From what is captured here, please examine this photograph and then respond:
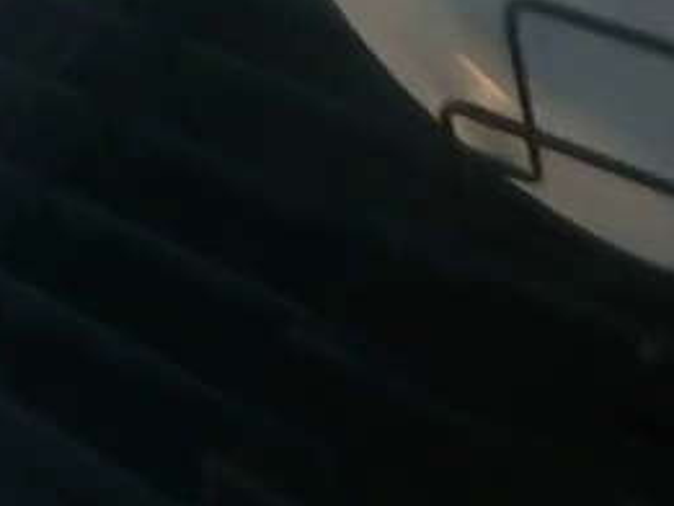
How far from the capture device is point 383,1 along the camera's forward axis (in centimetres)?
38.8

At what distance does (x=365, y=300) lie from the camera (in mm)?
406

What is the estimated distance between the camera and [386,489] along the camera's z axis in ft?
1.239

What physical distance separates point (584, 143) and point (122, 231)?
5.15 inches

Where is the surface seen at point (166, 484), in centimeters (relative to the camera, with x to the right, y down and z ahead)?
(-4.3, 5.8, 39.0)

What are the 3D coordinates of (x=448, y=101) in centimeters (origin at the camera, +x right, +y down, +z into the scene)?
(2.8, -3.9, 39.8)

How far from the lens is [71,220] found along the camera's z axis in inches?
17.42

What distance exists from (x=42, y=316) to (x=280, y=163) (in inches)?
3.06

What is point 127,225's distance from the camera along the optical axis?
1.420 feet

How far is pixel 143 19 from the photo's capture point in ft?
1.548

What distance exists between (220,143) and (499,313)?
9.9 cm

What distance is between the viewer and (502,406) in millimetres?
382

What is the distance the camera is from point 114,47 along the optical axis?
1.547 feet

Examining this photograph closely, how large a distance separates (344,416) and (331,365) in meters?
0.015

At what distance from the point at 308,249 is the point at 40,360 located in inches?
3.09

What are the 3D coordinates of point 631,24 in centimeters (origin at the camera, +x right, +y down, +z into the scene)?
(6.6, -5.1, 35.1)

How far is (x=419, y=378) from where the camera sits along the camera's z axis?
15.38 inches

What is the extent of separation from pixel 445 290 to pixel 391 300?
0.014 m
